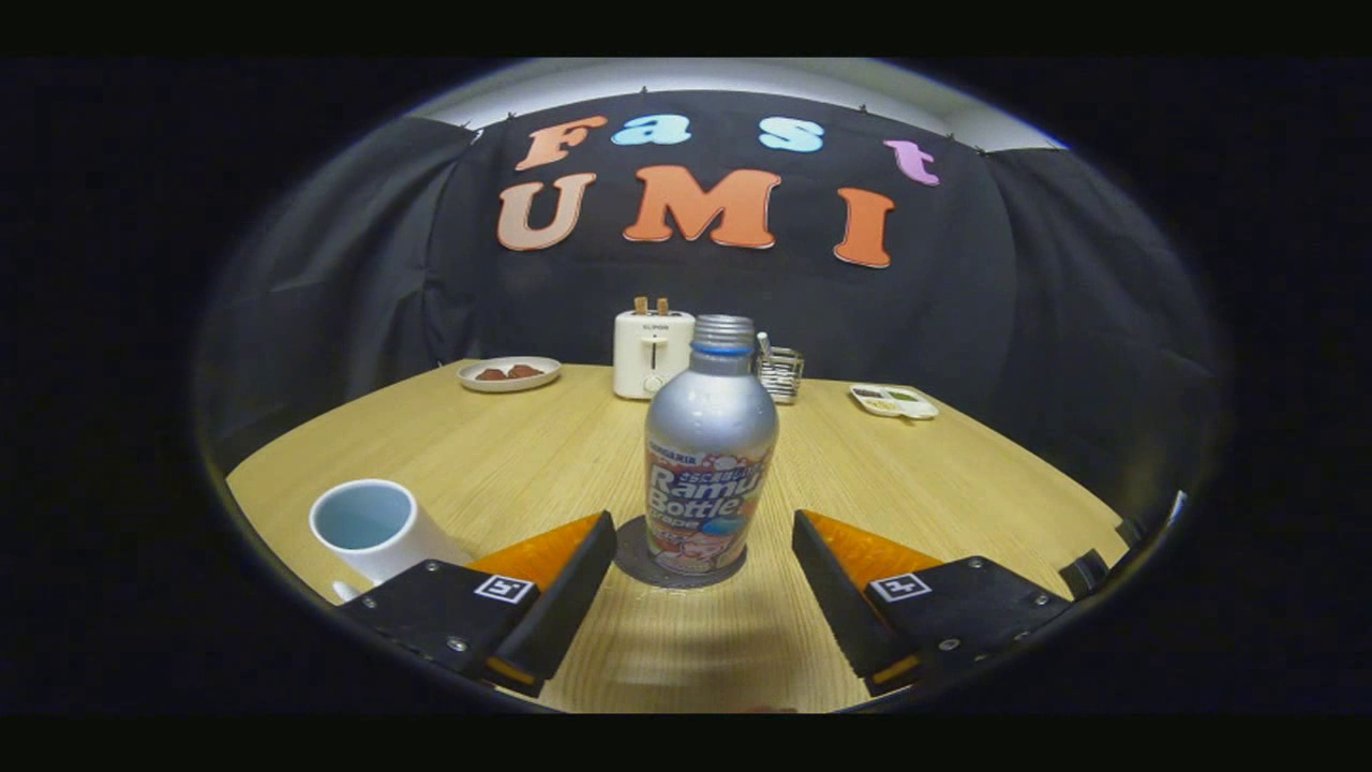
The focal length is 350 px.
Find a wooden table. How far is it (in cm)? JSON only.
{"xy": [911, 483], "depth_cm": 31.1}
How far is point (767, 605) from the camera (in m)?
0.17
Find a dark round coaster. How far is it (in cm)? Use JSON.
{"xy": [635, 559], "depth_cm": 20.5}
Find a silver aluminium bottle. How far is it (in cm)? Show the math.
Position in the image: (712, 451)
Edges: (646, 445), (774, 447)
Size in the image = √((774 - 646)² + (447 - 445)²) = 128 px
Physical size ≈ 5.7 cm
Depth = focal length · physical size / size in the image = 350 · 5.7 / 128 = 15.6 cm
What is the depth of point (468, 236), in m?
0.60
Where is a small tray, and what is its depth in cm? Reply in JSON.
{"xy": [892, 402], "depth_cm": 53.0}
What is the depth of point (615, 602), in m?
0.17
